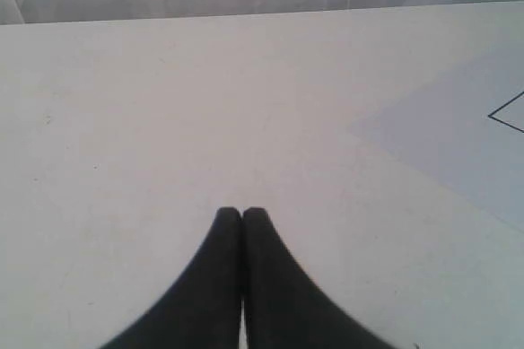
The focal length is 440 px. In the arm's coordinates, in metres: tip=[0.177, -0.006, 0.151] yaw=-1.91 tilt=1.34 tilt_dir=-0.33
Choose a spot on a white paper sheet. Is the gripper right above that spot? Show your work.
White paper sheet: pixel (457, 130)
Going straight down, the gripper lands: below the image
Offset right in the image ≈ 0.204 m
Offset up in the image ≈ 0.265 m
Image right, in the arm's axes = (cos(yaw), sin(yaw)) = (cos(-1.91), sin(-1.91)) = (-0.333, -0.943)
Image up, in the arm's axes = (-sin(yaw), cos(yaw)) = (0.943, -0.333)
Move = offset right × image right + offset up × image up = 0.204 × (-0.333, -0.943) + 0.265 × (0.943, -0.333) = (0.182, -0.281) m
Goal = tip + move = (0.177, -0.006) + (0.182, -0.281) = (0.359, -0.287) m
Length of the move = √(0.182² + (-0.281)²) = 0.335 m
Lined up (within 0.02 m)? 0.335 ≥ 0.02, so no
